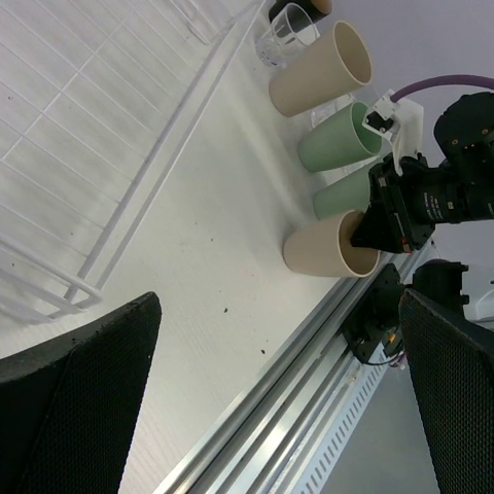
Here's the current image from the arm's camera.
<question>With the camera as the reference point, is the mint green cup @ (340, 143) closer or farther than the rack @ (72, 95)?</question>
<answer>farther</answer>
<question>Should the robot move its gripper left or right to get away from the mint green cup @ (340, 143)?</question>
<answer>left</answer>
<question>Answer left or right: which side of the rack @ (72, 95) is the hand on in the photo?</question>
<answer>right</answer>
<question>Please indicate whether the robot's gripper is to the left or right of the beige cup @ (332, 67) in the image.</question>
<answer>left</answer>
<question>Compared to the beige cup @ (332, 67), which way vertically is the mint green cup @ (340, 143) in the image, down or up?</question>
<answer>down</answer>
